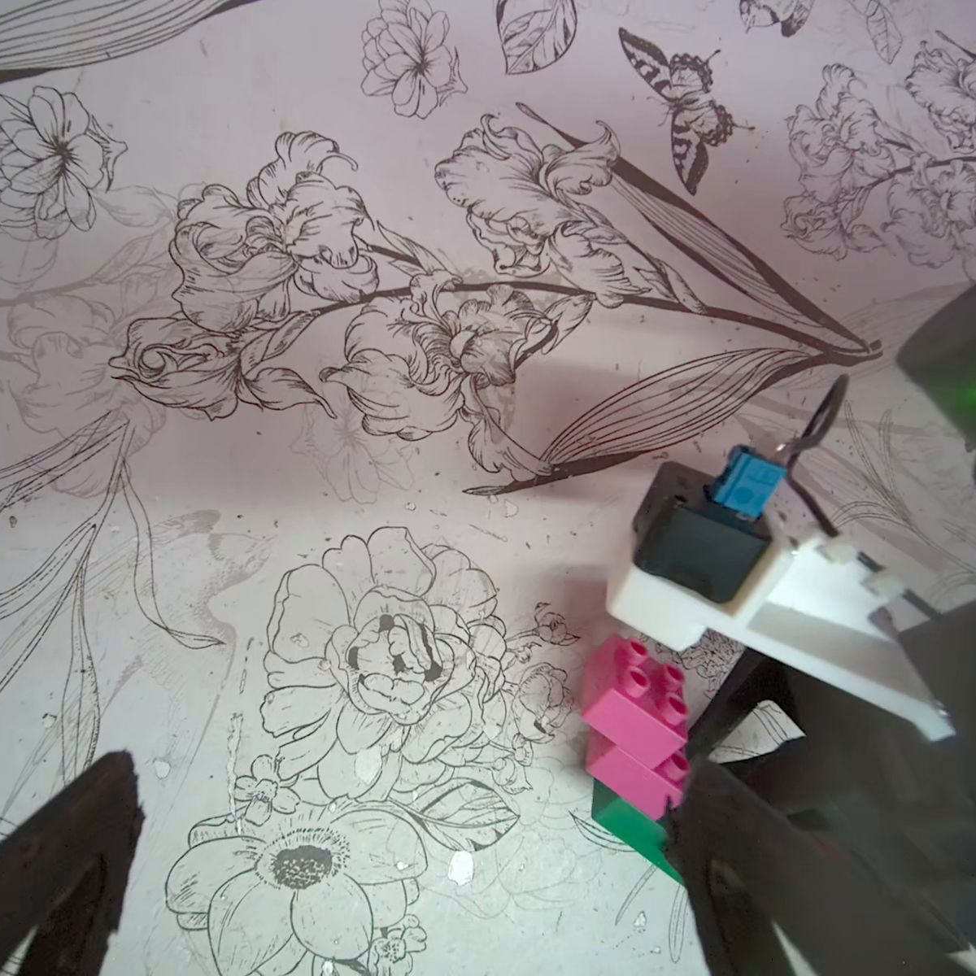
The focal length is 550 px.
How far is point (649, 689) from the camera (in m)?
0.202
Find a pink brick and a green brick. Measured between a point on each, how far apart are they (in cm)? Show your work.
Pink brick: at (633, 689), depth ≈ 19.8 cm
Green brick: at (616, 815), depth ≈ 21.5 cm
Difference in the image plane ≈ 5.3 cm
Depth difference = 21.5 - 19.8 = 1.7 cm
Distance = √(difference in the image plane² + depth difference²) = √(5.3² + 1.7²) = 5.6 cm
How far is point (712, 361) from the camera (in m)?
0.293
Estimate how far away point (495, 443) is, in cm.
25.8
